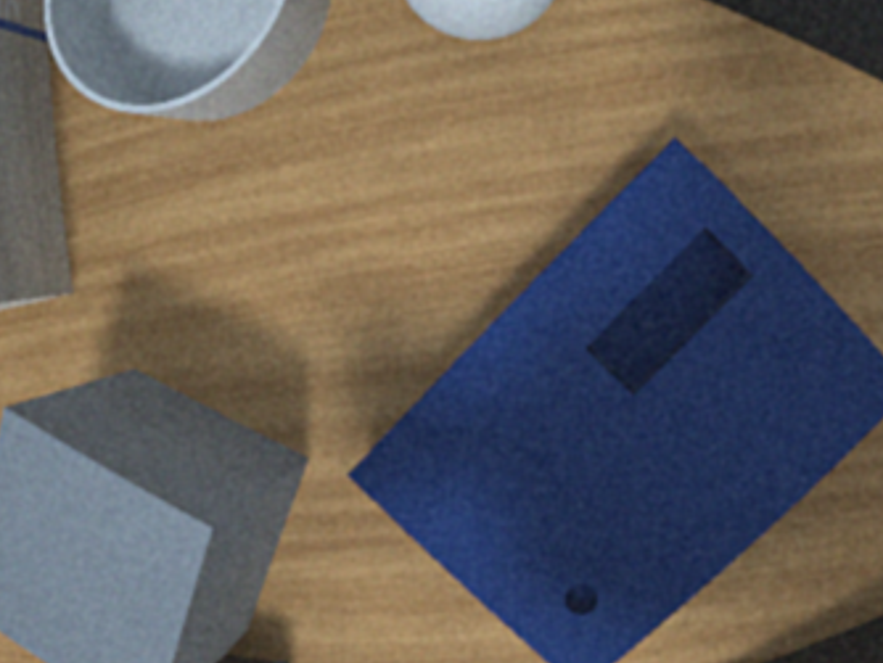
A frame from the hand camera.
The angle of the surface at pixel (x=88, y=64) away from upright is 3°.
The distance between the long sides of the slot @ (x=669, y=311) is 1.0 centimeters.
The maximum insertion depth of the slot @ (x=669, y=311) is 0.8 centimeters.
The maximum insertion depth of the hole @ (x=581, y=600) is 0.3 centimeters.
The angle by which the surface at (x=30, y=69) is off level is 90°.
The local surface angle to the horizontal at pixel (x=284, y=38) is 87°.
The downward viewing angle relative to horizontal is 77°.
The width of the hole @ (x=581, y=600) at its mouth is 0.5 centimeters.
